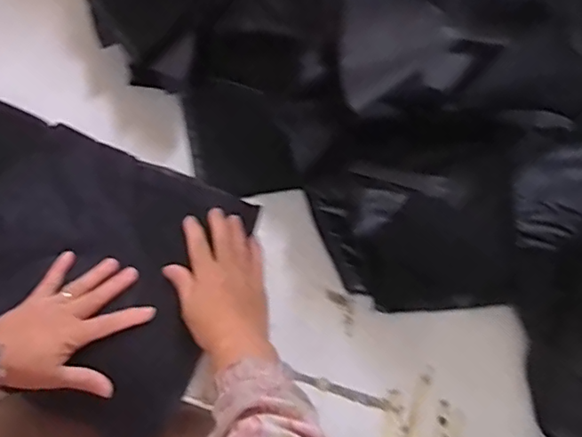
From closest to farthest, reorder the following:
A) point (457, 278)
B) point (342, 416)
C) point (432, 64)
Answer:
1. point (432, 64)
2. point (342, 416)
3. point (457, 278)

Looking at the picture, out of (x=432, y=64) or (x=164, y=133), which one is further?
(x=164, y=133)

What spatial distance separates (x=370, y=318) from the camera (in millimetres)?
597

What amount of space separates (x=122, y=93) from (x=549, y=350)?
1.784 ft

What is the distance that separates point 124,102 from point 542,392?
1.804ft

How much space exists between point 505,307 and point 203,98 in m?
0.394

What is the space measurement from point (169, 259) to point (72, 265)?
10.1cm

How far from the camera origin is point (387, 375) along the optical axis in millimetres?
579

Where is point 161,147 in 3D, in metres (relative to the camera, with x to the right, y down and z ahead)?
(-0.153, -0.083, 0.654)

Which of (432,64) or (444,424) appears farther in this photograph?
(444,424)

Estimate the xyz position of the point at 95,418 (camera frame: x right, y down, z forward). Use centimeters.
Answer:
(-20.8, 21.3, 57.6)

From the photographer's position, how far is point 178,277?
56.5cm

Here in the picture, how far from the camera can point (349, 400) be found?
56.2 centimetres

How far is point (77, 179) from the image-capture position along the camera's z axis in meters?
0.605

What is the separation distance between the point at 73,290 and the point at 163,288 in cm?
9.1

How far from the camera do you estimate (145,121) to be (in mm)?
667

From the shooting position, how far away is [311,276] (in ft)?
2.007

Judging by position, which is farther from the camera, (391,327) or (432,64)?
(391,327)

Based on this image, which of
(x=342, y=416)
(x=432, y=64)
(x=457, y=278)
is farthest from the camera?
(x=457, y=278)

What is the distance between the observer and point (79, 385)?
0.515 meters

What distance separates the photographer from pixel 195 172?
647mm

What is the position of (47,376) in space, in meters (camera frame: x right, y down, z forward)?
(-0.226, 0.147, 0.499)

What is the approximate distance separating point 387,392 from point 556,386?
0.161 meters
